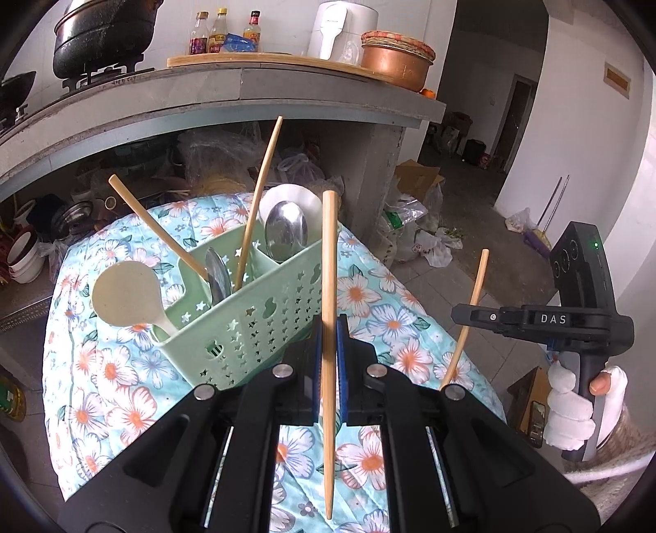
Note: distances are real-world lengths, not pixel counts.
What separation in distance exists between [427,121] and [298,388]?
5.809 ft

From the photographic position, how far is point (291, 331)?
0.256 metres

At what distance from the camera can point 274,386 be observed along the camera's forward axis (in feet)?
0.230

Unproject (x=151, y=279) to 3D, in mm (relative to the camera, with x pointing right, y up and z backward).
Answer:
(-128, -14, -147)

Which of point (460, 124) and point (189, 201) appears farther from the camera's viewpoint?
point (460, 124)

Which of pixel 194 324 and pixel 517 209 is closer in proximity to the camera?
pixel 194 324

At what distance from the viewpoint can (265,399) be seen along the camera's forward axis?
0.210 feet

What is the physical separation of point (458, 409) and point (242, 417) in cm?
6.2

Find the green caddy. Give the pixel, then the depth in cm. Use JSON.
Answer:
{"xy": [245, 312], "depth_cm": 17.1}

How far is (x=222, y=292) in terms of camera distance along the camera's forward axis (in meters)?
0.154

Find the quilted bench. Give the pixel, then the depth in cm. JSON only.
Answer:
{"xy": [369, 294], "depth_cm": 34.5}

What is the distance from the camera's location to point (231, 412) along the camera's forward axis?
0.064m

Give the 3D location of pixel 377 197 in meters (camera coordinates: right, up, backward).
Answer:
(0.154, 0.205, -0.780)

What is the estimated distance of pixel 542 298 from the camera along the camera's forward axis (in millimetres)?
1239

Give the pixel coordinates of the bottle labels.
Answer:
(217, 41)

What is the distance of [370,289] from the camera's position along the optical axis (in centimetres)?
35.3

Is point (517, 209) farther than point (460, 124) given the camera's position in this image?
No

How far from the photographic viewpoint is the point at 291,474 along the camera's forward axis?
0.168m

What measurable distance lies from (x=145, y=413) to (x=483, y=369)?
3.495 ft

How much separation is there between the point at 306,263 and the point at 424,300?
97.0 centimetres
